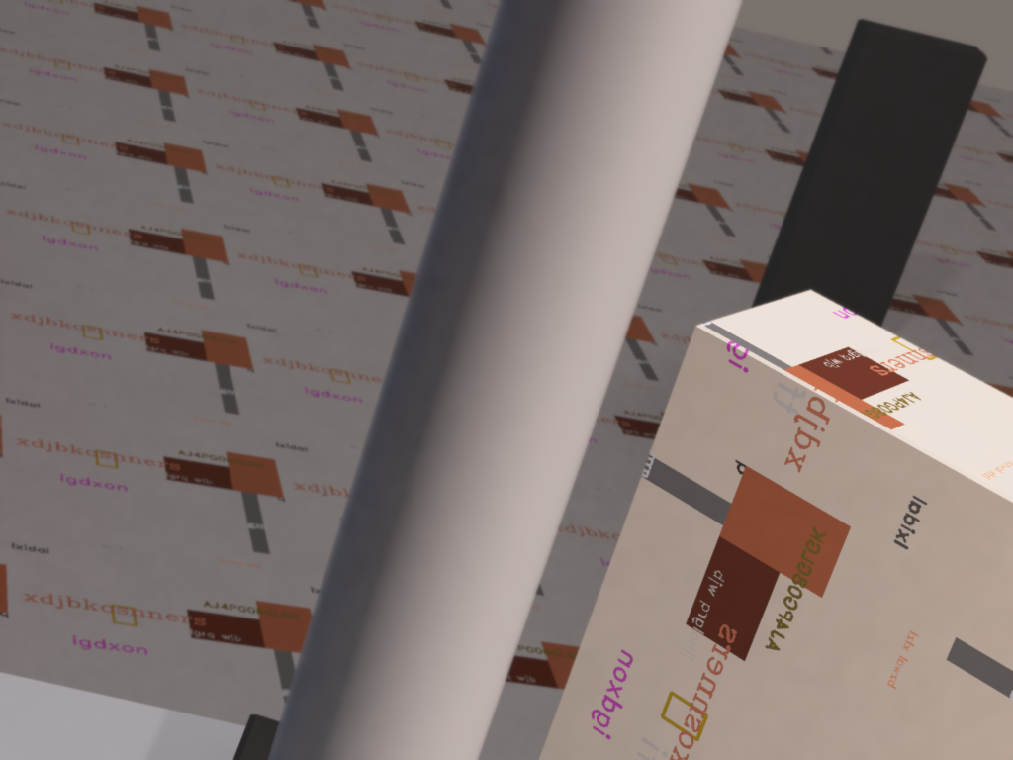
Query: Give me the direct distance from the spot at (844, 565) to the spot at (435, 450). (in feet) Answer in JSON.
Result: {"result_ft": 1.3}
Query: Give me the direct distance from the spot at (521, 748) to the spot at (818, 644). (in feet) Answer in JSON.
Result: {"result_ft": 5.9}
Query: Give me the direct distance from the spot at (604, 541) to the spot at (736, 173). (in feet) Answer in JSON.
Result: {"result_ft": 5.2}
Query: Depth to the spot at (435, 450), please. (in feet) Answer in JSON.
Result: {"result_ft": 0.6}
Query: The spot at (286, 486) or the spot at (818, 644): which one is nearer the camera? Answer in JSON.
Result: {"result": "spot at (818, 644)"}
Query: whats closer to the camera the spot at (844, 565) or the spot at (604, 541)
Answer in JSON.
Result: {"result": "spot at (844, 565)"}
